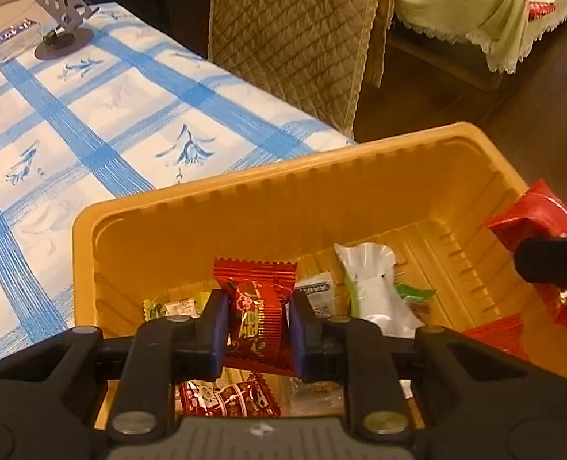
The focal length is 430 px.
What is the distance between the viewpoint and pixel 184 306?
25.2cm

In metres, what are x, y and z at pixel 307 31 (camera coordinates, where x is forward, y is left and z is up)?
(0.784, -0.050, 0.389)

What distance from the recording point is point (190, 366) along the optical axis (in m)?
0.10

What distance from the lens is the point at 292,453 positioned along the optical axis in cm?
5.7

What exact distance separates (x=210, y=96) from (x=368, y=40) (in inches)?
19.99

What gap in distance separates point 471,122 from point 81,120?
5.121 feet

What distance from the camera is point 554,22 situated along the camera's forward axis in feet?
5.95

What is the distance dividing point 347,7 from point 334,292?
2.055 feet

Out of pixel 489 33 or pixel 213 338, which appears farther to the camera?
pixel 489 33

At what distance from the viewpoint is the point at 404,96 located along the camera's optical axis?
1.66 metres

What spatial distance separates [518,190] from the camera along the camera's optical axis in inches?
9.65

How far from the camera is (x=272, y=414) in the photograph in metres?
0.22

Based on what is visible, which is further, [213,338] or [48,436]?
[213,338]

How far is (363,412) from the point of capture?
65 mm

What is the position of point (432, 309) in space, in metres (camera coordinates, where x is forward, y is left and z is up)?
(0.269, -0.098, -0.054)

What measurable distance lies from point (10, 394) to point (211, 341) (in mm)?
50

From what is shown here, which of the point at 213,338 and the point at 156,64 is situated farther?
the point at 156,64

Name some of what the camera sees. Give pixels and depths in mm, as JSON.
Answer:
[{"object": "orange tray", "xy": [347, 177], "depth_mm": 267}]
